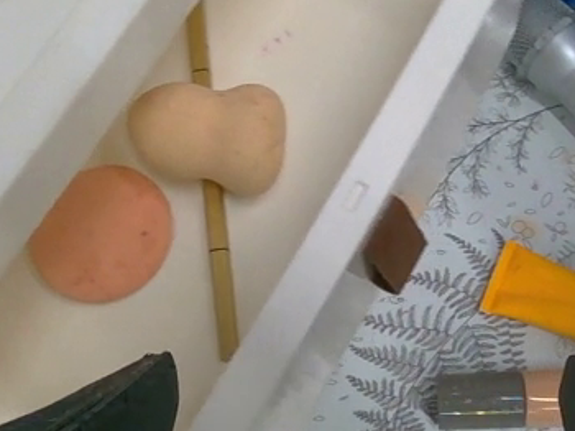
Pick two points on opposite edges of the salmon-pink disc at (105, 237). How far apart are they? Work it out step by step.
Physical size ≈ 5.1 cm
Endpoints: (63, 294), (149, 180)
Size in pixels = √((149 - 63)² + (294 - 180)²) = 143 px
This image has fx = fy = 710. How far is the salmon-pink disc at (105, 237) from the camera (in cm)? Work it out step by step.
Distance from the camera = focal length · physical size / size in pixels = 710 · 5.1 / 143 = 25.3 cm
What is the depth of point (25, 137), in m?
0.179
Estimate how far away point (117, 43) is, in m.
0.187
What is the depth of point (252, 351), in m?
0.184
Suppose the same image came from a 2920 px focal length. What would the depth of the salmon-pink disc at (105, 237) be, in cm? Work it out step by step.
Distance from the camera = focal length · physical size / size in pixels = 2920 · 5.1 / 143 = 104.1 cm
